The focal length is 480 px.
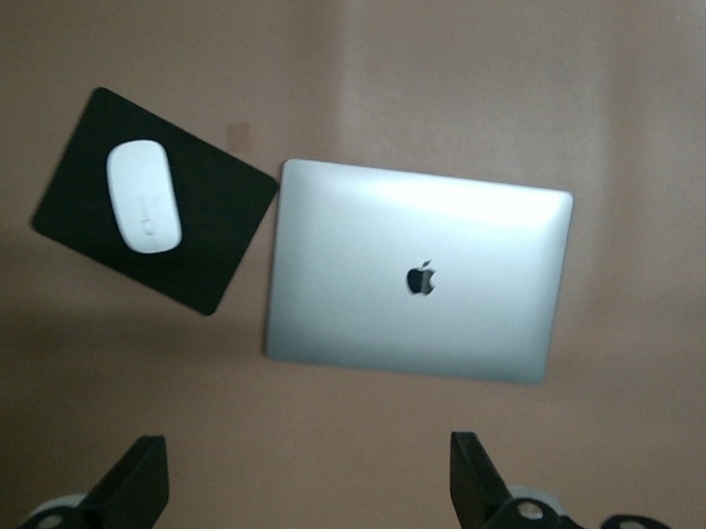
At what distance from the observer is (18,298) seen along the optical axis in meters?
0.489

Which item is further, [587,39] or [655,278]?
[655,278]

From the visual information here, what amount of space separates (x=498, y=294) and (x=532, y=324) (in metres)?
0.051

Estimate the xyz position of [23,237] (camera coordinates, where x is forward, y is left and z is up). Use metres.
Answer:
(0.481, 0.338, 0.028)

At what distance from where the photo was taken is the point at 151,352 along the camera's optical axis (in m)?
0.506

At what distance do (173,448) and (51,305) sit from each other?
200 millimetres

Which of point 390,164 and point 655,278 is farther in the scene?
point 655,278

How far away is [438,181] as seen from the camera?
49.7 cm

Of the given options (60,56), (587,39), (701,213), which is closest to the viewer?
(60,56)

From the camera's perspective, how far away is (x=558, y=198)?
19.99 inches

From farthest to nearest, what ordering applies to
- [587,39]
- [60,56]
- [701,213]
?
[701,213], [587,39], [60,56]

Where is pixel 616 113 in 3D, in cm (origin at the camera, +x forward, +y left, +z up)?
(50.6, -27.6, 15.7)

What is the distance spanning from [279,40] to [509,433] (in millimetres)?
488

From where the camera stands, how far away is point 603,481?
561 mm

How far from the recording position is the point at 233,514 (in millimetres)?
536

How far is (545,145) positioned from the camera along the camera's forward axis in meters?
0.506

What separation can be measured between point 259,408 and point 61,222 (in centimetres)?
28.3

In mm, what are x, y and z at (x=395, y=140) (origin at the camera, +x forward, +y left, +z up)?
(494, -43, 127)

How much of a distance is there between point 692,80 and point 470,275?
309 millimetres

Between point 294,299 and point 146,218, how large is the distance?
0.549 ft

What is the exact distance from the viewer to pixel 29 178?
1.556ft

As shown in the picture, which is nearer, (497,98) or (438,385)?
(497,98)

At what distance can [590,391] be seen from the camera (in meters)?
0.545
